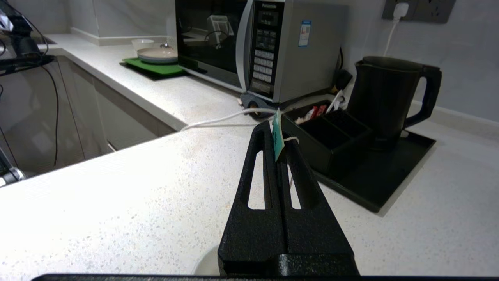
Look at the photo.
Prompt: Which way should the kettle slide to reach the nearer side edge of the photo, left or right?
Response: right

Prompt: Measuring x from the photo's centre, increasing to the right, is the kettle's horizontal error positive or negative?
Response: positive

